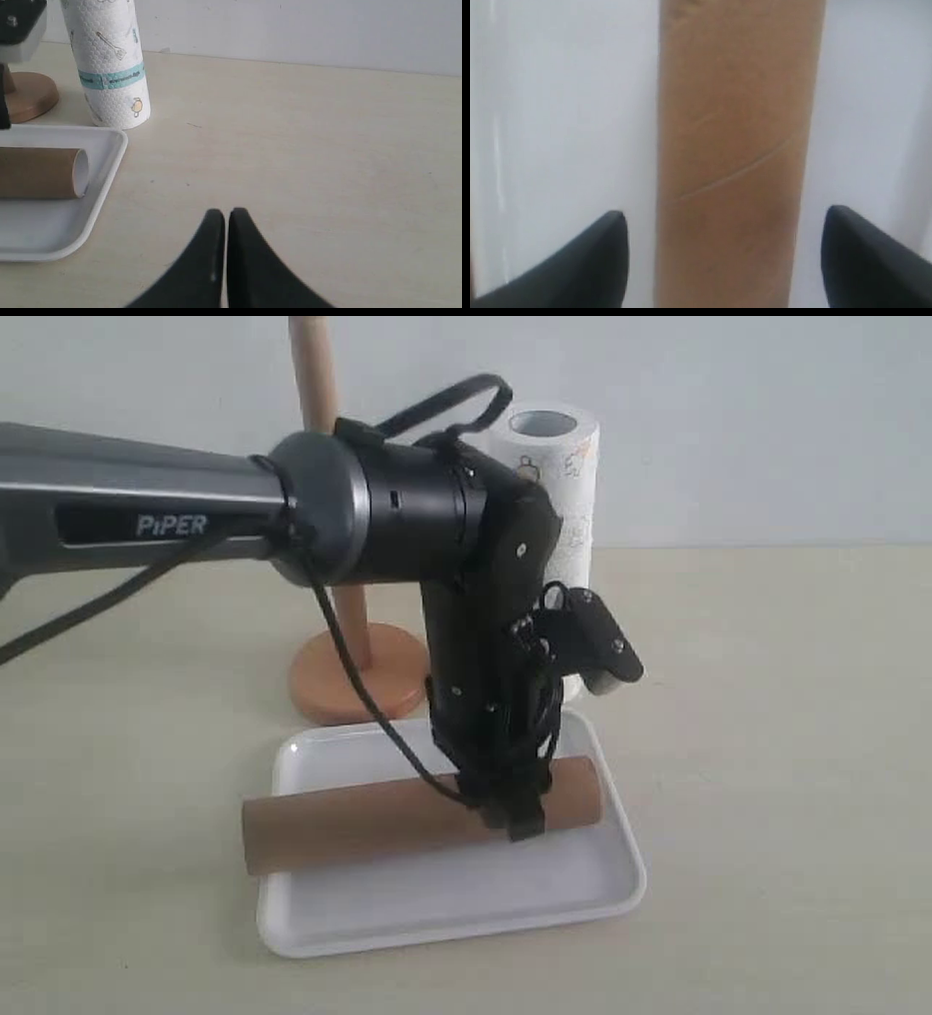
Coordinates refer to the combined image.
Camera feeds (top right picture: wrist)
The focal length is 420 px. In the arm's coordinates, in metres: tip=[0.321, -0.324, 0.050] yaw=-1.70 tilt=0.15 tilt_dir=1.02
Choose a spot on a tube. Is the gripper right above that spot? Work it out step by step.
Tube: pixel (739, 131)
Spot straight below the gripper: (731, 257)
Error right in the picture ≈ 0.002 m
Error up in the picture ≈ 0.037 m
Picture right, in the arm's axes = (cos(yaw), sin(yaw)) = (cos(-1.70), sin(-1.70)) = (-0.129, -0.992)
Picture up, in the arm's axes = (-sin(yaw), cos(yaw)) = (0.992, -0.129)
Move = error right × picture right + error up × picture up = 0.002 × (-0.129, -0.992) + 0.037 × (0.992, -0.129) = (0.036, -0.007) m
Goal = tip + move = (0.321, -0.324) + (0.036, -0.007) = (0.357, -0.331) m
Distance to move = √(0.036² + (-0.007)²) = 0.037 m
Lined up (within 0.02 m)? 0.037 ≥ 0.02, so no
